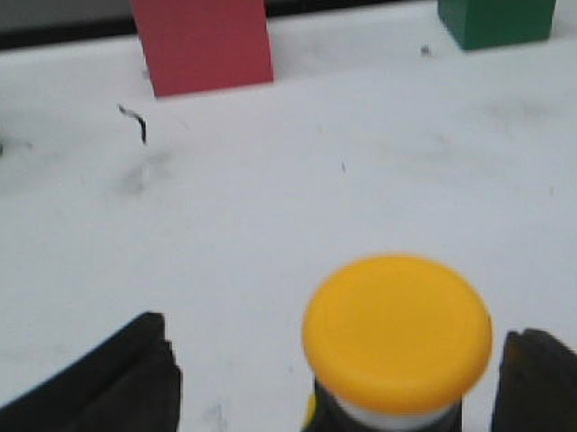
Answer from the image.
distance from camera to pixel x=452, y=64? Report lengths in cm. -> 35.3 centimetres
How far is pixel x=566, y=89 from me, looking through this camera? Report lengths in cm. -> 32.9 centimetres
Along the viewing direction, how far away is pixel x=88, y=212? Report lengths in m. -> 0.285 metres
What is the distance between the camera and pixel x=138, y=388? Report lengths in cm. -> 10.0 centimetres
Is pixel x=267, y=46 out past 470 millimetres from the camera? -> No
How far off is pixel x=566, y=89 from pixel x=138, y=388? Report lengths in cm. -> 29.2 centimetres
